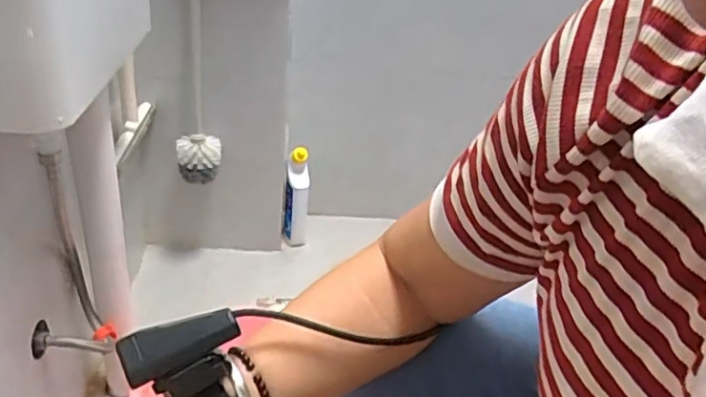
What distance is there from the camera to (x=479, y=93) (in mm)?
1384

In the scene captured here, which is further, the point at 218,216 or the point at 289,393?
the point at 218,216

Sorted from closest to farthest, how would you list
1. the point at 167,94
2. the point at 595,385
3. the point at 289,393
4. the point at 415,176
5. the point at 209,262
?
the point at 595,385 < the point at 289,393 < the point at 167,94 < the point at 209,262 < the point at 415,176

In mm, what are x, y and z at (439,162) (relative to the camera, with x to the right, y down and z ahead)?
(198, -82, 1402)

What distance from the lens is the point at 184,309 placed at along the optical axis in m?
1.209

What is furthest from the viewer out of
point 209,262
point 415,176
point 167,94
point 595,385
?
point 415,176

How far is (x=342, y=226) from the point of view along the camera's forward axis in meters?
1.378

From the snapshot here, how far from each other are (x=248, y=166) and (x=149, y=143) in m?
0.220

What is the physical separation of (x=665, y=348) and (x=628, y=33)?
13.1cm

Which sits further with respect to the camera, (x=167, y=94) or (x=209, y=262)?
(x=209, y=262)

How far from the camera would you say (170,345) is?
1.173 feet

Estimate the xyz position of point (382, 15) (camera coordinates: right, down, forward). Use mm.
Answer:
(60, -374, 1252)

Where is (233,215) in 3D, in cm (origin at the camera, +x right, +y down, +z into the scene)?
(-26.0, 3.6, 132.7)

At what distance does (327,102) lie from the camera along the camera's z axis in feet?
4.244

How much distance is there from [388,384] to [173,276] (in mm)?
858

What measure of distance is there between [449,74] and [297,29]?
1.177ft

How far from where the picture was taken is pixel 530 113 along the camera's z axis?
30.0cm

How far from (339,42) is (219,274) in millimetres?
534

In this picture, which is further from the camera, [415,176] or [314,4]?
[415,176]

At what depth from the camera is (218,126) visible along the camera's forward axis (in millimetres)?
1223

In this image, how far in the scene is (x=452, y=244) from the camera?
1.190 feet

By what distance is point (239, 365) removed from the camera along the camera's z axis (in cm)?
38.7

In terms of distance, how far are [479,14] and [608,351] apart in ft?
3.735
